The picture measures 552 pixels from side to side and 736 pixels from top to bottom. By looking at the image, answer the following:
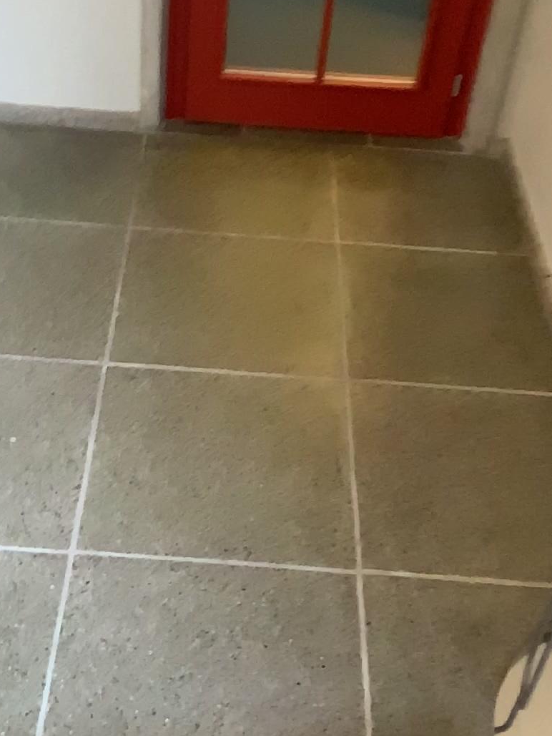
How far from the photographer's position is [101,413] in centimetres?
323

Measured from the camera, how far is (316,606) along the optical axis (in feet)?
9.36

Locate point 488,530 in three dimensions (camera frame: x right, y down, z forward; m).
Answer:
(0.55, 0.42, 3.06)

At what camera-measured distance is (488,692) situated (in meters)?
2.72

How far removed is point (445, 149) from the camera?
4.40 m

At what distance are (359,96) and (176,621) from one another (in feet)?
7.72

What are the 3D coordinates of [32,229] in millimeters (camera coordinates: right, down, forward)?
(-830, -466, 3799)

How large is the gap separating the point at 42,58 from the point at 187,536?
2086 mm

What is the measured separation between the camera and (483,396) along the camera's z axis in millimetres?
3414

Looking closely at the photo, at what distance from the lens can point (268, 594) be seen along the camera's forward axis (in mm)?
2858

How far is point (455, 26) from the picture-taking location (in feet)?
13.4

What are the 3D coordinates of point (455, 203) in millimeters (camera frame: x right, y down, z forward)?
(658, -602, 4143)

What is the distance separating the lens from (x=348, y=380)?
11.2 ft

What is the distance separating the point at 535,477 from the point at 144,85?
208 cm

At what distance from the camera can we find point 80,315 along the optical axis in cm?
351
